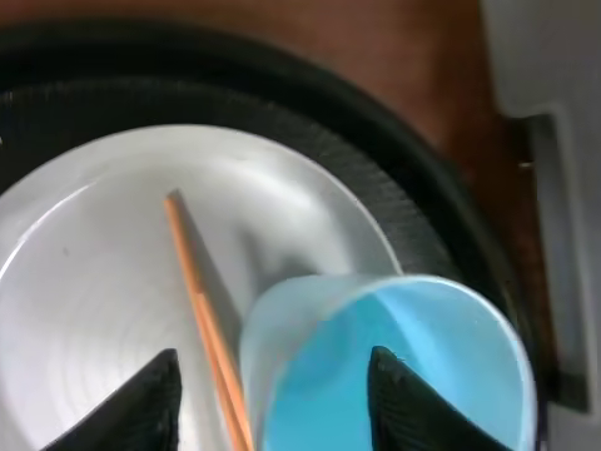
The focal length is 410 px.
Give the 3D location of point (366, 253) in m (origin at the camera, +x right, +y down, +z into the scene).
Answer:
(0.029, 0.012, 0.182)

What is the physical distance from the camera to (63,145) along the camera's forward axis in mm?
158

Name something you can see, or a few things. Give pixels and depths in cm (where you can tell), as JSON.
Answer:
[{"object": "blue cup", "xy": [427, 327]}, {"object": "plate", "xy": [65, 288], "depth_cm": 15.6}]

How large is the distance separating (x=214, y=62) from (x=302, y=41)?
52mm

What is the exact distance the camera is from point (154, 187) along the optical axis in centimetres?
16.5

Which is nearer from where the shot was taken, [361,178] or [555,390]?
[361,178]

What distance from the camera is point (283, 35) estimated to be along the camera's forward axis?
0.19 m

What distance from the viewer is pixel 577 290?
19.6 cm

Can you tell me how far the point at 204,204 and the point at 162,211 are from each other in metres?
0.02

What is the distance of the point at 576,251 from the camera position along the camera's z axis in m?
0.19

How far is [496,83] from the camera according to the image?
0.717 feet

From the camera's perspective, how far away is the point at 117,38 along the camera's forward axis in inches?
5.89

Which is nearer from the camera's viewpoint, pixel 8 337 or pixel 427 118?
pixel 8 337

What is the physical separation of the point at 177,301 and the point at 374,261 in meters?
0.09

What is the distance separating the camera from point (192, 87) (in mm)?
171

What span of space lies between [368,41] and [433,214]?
0.09 metres

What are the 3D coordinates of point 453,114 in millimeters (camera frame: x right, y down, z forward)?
(79, -58, 216)

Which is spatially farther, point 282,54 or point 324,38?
point 324,38
